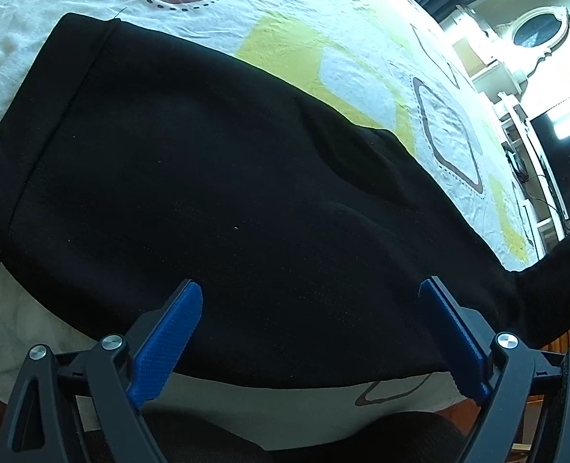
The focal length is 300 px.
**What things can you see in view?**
I can see a black piece of clothing or cloth, a patterned bed cover, blue-padded gripper fingers, and some furniture in the background.

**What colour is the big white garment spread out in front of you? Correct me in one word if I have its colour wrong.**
Black

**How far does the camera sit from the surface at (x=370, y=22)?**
I'd estimate 47.6 centimeters.

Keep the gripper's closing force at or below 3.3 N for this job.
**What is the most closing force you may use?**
3.3 N

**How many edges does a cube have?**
Twelve edges

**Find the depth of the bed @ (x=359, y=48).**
It's about 37.7 centimeters away.

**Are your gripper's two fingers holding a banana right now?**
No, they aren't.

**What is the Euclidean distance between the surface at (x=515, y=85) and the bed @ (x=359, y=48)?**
roughly 230.3 centimeters

